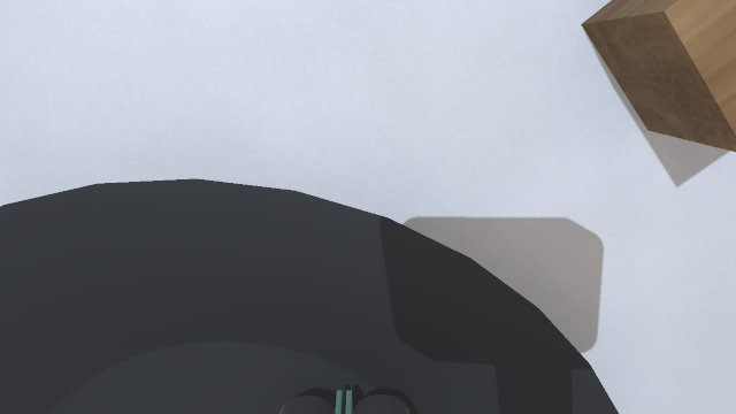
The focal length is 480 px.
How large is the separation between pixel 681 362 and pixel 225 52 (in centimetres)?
13.5

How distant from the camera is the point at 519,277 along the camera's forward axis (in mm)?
116

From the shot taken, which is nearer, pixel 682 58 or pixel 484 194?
pixel 682 58

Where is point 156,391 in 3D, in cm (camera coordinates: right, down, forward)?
(-5.3, 4.6, 11.9)

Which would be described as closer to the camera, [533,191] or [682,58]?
[682,58]

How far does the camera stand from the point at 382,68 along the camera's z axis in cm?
10.1

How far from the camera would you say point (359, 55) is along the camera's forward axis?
0.328 feet

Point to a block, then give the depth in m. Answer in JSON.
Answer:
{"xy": [674, 63], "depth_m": 0.079}

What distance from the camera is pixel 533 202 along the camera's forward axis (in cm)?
11.0

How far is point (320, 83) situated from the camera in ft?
0.333

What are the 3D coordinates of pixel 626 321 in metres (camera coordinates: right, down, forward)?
(0.065, 0.029, 0.120)

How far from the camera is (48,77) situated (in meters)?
0.100

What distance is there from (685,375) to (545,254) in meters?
0.054

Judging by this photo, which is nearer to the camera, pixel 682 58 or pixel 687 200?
pixel 682 58

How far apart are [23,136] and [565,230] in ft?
0.407

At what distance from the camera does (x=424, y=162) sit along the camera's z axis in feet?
0.351

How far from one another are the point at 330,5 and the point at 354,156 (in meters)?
0.032

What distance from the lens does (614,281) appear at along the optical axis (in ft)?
0.382
